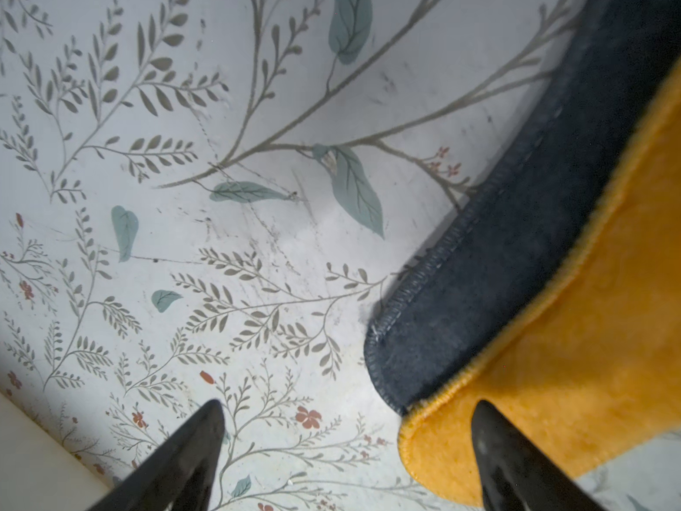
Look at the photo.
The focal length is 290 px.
- Given the spot at <446, 81> and the spot at <339, 263>, return the one farther from the camera.
- the spot at <339, 263>
- How much farther than the spot at <277, 49> is the spot at <139, 422> from the camera, in mm?
- approximately 107mm
- I need the actual distance from the spot at <194, 155> to the spot at <204, 102>, not the on-screen one. Measure in mm.
- approximately 22mm
- Which is nearer to us in this shot, the spot at <204, 102> or the spot at <519, 41>?
- the spot at <519, 41>
- What's the 3D distance the spot at <519, 41> to the spot at <339, 263>, in mm?
- approximately 89mm
- I need to know: is the spot at <194, 155> over 300mm from the camera?
- nope
- How far apart are the spot at <446, 81> and the spot at <277, 49> in real space, point to point, in mm?
- approximately 60mm
